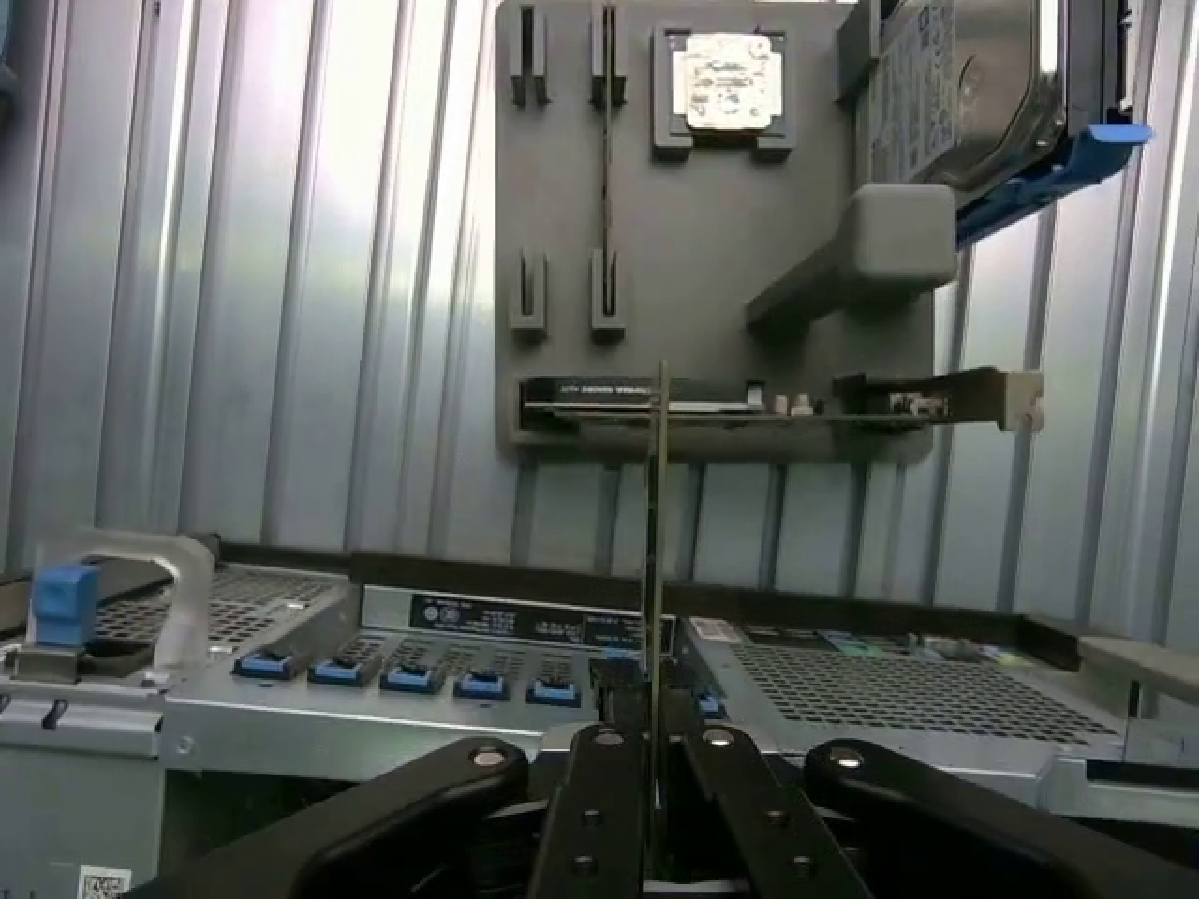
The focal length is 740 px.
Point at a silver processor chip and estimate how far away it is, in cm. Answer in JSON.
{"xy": [725, 73], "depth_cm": 33.0}
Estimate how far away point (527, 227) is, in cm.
34.3
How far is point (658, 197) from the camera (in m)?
0.344
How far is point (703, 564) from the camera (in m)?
0.353
